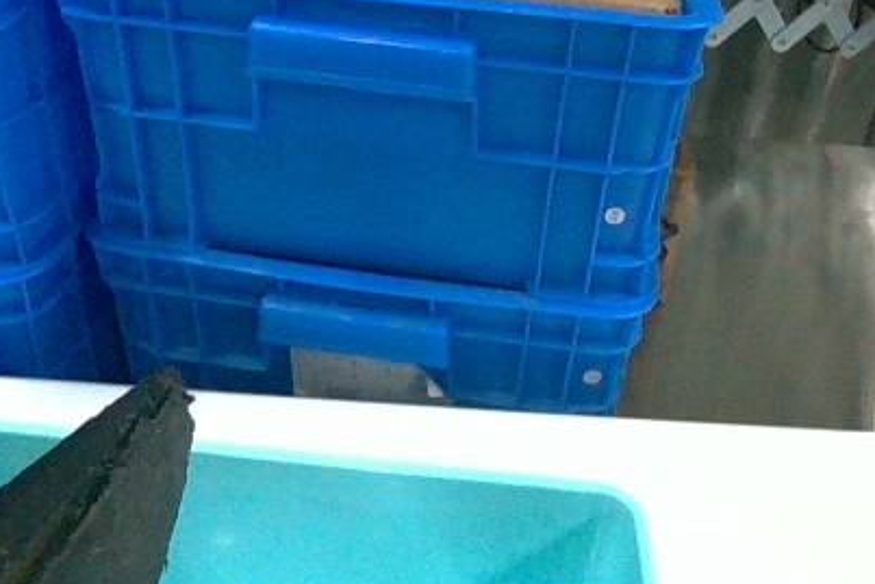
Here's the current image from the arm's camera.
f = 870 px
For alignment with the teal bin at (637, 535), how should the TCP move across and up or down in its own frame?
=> Right by 40 mm, then down by 152 mm
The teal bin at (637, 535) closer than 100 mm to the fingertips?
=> No
